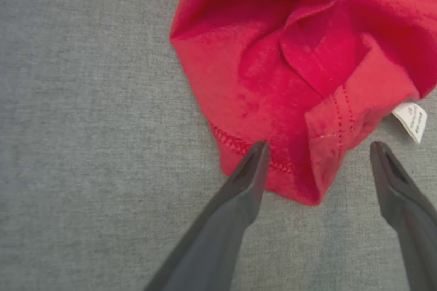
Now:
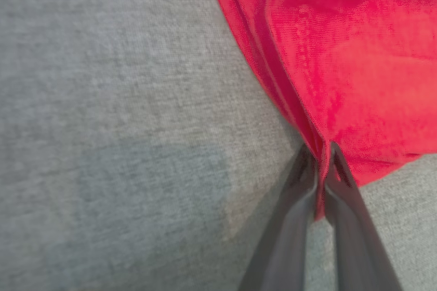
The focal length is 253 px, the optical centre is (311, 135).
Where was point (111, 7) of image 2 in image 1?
out of view
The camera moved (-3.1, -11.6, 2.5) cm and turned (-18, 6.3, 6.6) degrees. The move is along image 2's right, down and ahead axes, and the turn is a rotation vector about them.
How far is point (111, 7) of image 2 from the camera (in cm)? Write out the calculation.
Match in image 1: out of view, so can't triangulate
Depth ≈ 7.2 cm
